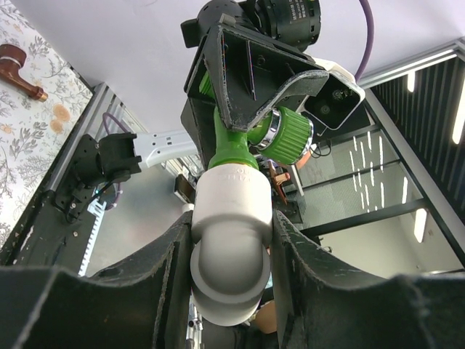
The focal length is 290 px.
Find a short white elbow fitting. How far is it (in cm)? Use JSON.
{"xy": [233, 211], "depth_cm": 11.6}
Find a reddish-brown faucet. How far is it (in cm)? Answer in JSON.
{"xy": [11, 54], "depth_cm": 49.4}
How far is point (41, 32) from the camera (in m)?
0.622
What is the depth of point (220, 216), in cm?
11.6
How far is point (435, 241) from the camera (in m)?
3.809
